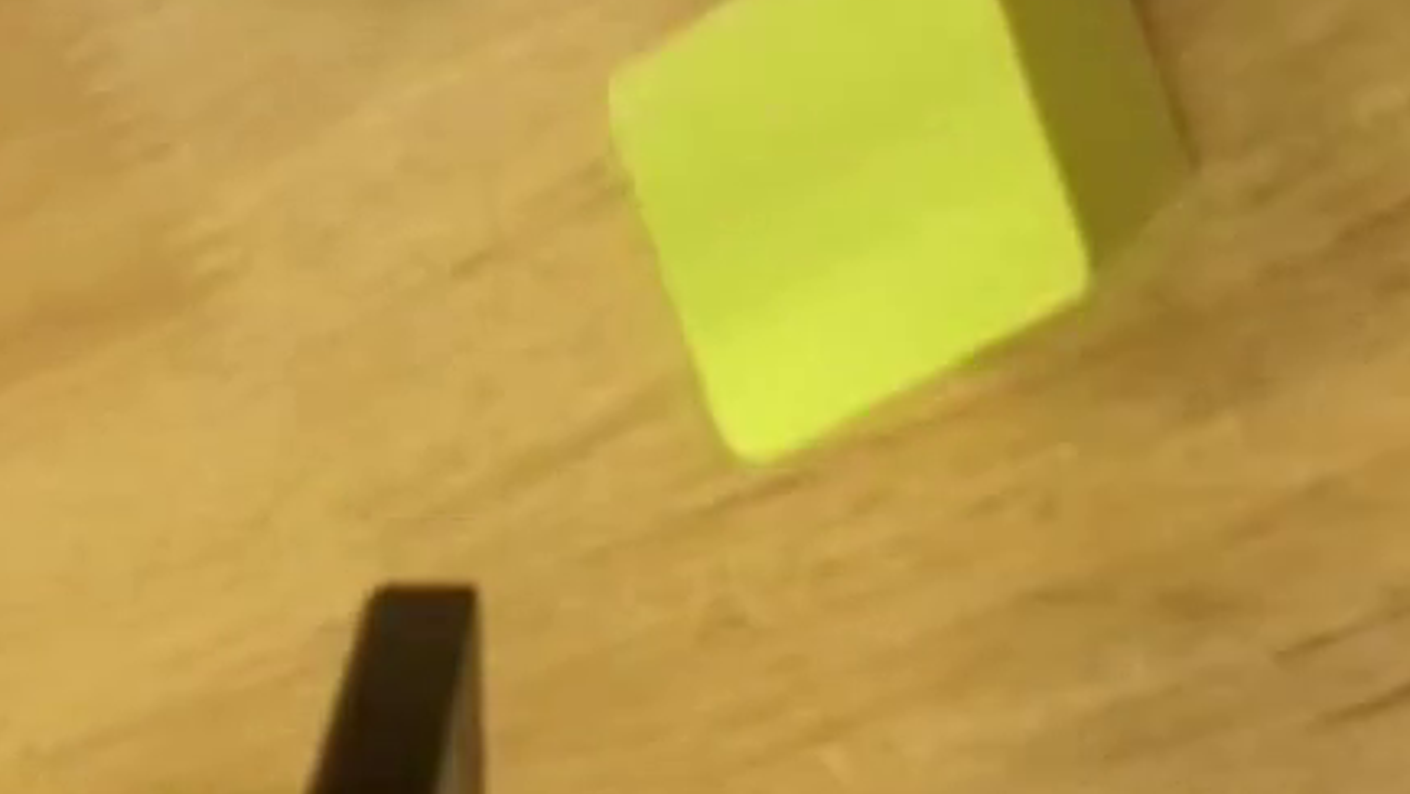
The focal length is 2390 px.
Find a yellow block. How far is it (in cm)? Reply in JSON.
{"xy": [900, 141], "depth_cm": 15.2}
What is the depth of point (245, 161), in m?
0.212
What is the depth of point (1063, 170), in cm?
15.0
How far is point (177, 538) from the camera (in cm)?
22.7
